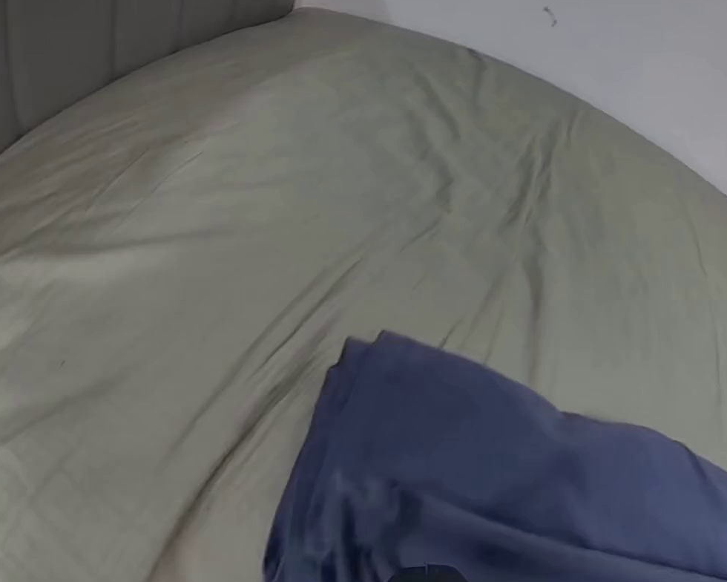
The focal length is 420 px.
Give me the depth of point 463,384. 24.2 cm
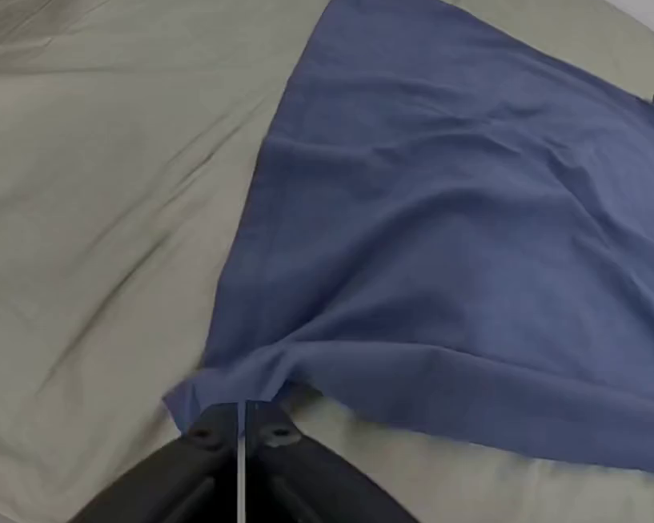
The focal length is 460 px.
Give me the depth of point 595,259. 28.7 cm
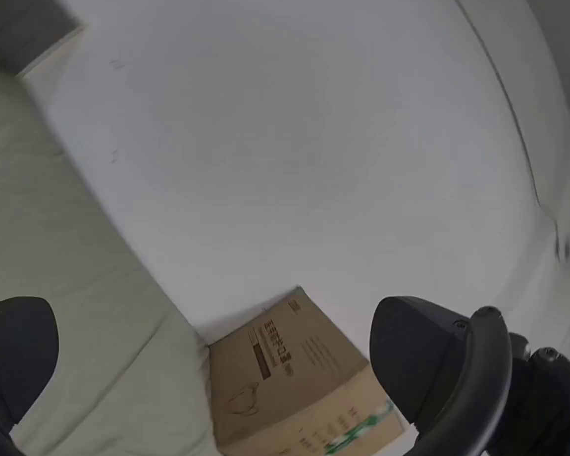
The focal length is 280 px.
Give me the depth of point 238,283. 122.3 cm
